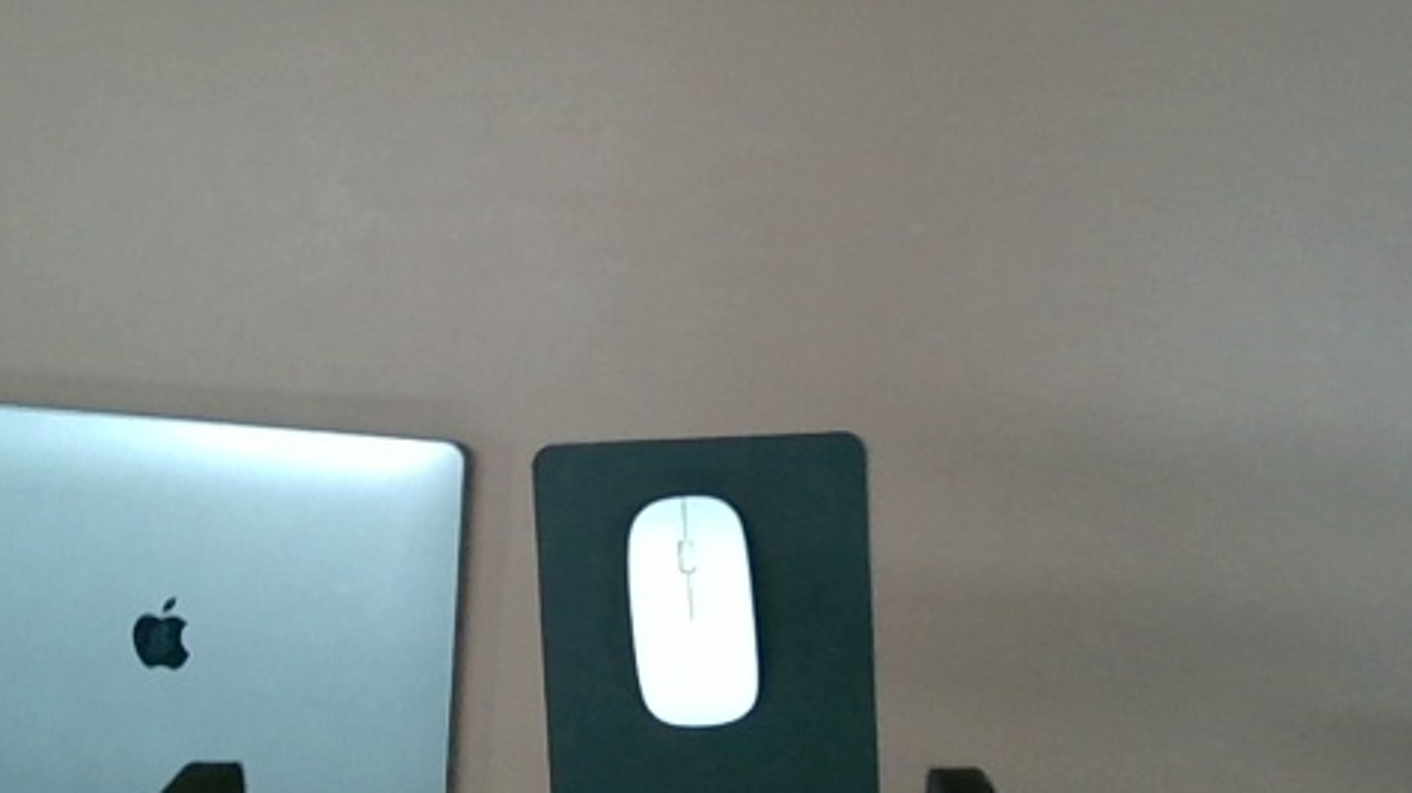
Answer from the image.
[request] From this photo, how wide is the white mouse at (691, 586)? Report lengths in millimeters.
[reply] 58 mm
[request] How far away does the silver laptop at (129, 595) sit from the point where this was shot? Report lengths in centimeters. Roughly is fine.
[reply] 58 cm
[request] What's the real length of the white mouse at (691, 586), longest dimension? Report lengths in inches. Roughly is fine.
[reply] 4 in
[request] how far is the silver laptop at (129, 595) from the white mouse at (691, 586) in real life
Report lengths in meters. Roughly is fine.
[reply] 0.29 m
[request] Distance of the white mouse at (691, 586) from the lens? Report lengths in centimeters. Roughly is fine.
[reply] 55 cm
